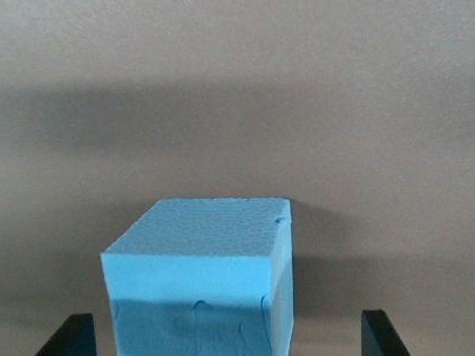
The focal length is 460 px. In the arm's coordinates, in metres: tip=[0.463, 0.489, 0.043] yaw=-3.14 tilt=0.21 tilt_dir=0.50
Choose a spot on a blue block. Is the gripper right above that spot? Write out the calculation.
Blue block: at (198, 274)
Where the gripper would land: (229, 323)
Gap right in the picture ≈ -0.004 m
Gap up in the picture ≈ 0.029 m
Picture right, in the arm's axes = (cos(yaw), sin(yaw)) = (cos(-3.14), sin(-3.14)) = (-1.000, -0.002)
Picture up, in the arm's axes = (-sin(yaw), cos(yaw)) = (0.002, -1.000)
Move = gap right · picture right + gap up · picture up = -0.004 · (-1.000, -0.002) + 0.029 · (0.002, -1.000) = (0.004, -0.029) m
Goal = tip + move = (0.463, 0.489) + (0.004, -0.029) = (0.467, 0.460) m
Distance to move = √(0.004² + (-0.029)²) = 0.029 m
Lined up (within 0.02 m)? 0.029 ≥ 0.02, so no
